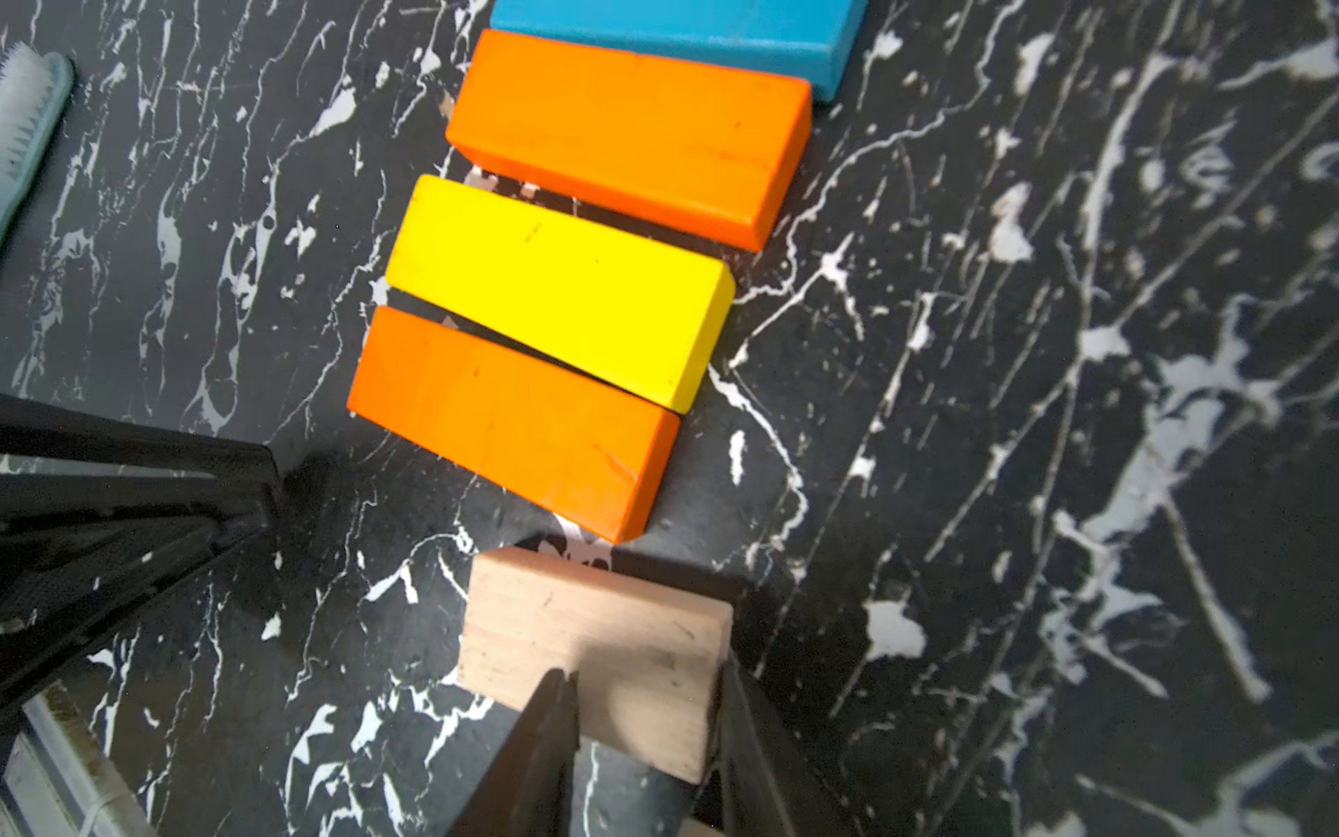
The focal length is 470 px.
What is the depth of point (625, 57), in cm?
10.5
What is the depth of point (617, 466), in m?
0.096
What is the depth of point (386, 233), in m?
0.146
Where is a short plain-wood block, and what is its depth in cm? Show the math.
Pixel: (579, 623)
Endpoints: (465, 618), (716, 695)
Size in the image = √((716 − 465)² + (695 − 618)²) = 263 px
Real size ≈ 5.4 cm
Depth = focal length × real size ÷ size in the image = 470 × 5.4 ÷ 263 = 9.7 cm
